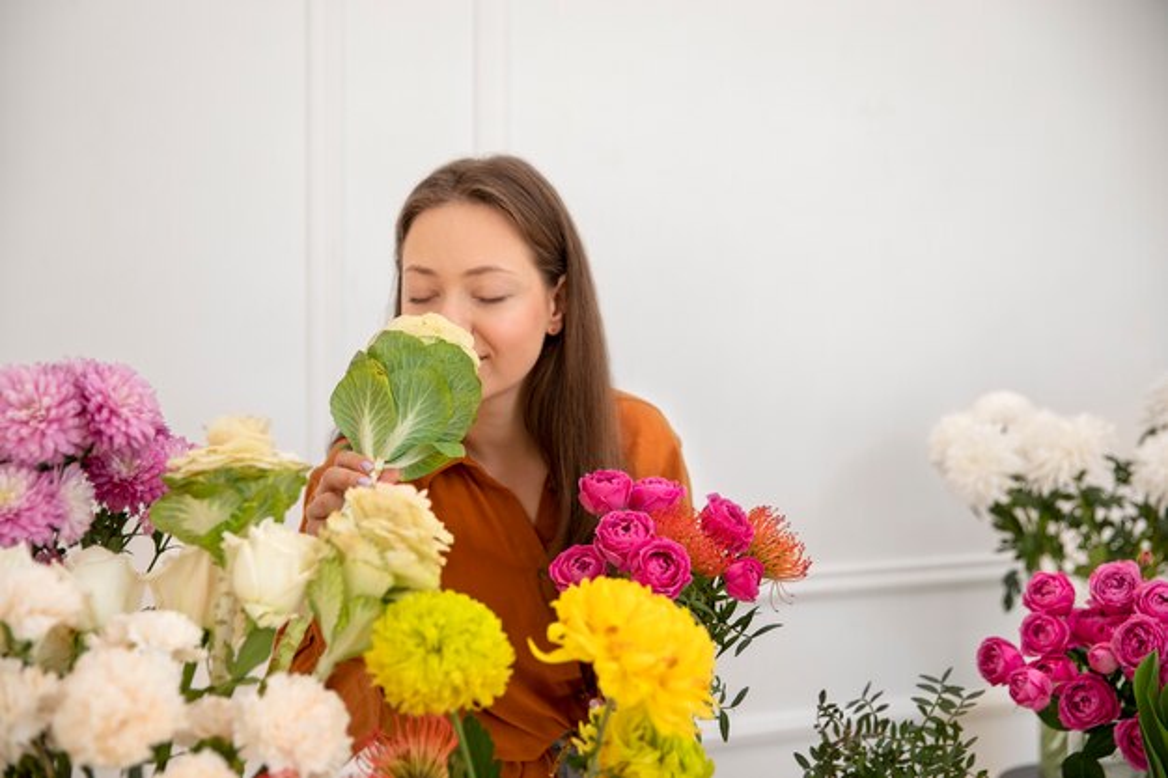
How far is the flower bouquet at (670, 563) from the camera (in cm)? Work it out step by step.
Edges: (580, 482), (805, 576)
Real size ~ 15.8 cm
Size in the image = sqrt((805 - 580)**2 + (576 - 482)**2) = 244 px
Focal length ~ 1230 px
Depth = focal length * real size / size in the image = 1230 * 15.8 / 244 = 79.6 cm
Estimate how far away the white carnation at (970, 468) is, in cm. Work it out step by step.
Edges: (938, 422), (1009, 489)
Real size ~ 15.5 cm
Size in the image = sqrt((1009 - 938)**2 + (489 - 422)**2) = 98 px
Depth = focal length * real size / size in the image = 1230 * 15.5 / 98 = 194.5 cm
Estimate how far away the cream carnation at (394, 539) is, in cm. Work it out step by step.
Edges: (319, 539), (454, 539)
Real size ~ 5.7 cm
Size in the image = 454 - 319 = 135 px
Depth = focal length * real size / size in the image = 1230 * 5.7 / 135 = 51.9 cm
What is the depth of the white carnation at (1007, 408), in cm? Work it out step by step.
Edges: (979, 396), (1026, 420)
Real size ~ 8.8 cm
Size in the image = sqrt((1026 - 979)**2 + (420 - 396)**2) = 53 px
Depth = focal length * real size / size in the image = 1230 * 8.8 / 53 = 204.2 cm
